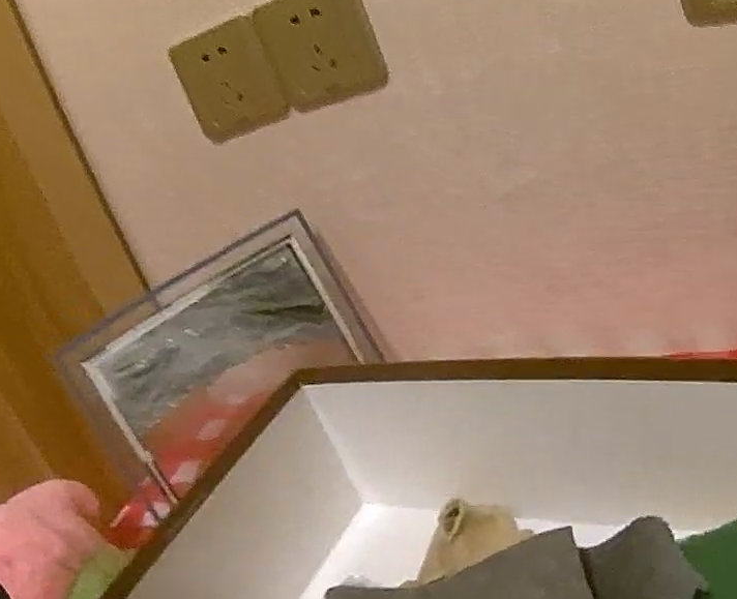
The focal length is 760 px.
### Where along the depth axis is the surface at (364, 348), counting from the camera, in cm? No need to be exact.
61 cm

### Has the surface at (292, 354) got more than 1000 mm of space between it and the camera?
no

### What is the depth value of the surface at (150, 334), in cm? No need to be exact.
56 cm

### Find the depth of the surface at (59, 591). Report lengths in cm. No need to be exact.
41 cm

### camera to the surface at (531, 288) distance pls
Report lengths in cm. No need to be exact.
59 cm

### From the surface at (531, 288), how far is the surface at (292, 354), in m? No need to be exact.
0.19 m

